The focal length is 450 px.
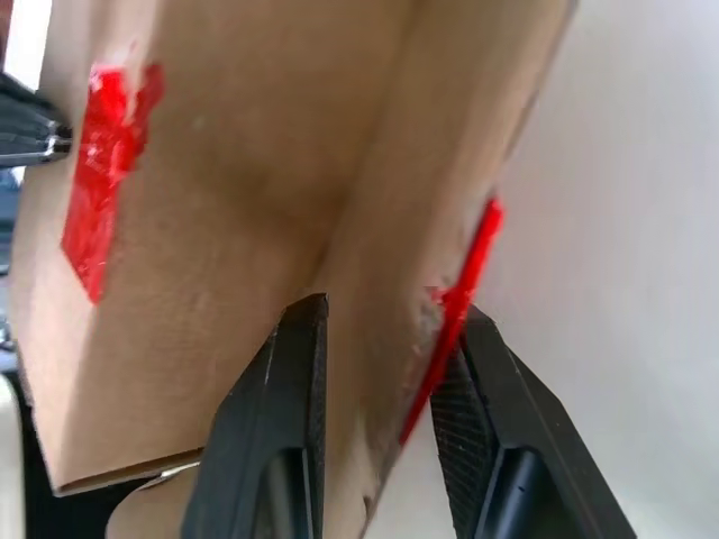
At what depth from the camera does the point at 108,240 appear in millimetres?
79

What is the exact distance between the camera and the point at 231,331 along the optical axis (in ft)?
0.33

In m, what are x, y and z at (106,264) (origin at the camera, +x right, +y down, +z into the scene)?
(-0.044, 0.000, 0.081)

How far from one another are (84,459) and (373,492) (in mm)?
65

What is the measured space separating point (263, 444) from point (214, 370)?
0.05 m

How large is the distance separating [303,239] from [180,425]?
0.05 metres

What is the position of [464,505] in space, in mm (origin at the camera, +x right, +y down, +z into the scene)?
(18, 37, 67)

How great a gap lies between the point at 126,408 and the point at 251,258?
0.137ft

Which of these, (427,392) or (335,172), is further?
(335,172)

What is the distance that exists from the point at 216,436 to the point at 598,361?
7.4 centimetres

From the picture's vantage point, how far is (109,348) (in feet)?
0.29

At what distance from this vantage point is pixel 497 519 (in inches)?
2.44

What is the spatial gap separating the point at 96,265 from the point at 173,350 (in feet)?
0.08

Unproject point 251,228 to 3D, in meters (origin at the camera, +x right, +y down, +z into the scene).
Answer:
(-0.020, -0.007, 0.094)

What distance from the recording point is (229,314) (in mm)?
97

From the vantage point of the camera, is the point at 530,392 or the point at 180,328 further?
the point at 180,328

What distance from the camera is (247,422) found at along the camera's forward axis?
0.06m

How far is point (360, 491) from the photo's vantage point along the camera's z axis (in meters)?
0.08

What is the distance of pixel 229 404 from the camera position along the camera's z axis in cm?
6.4

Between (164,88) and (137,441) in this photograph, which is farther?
(137,441)

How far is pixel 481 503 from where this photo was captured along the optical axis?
0.06m
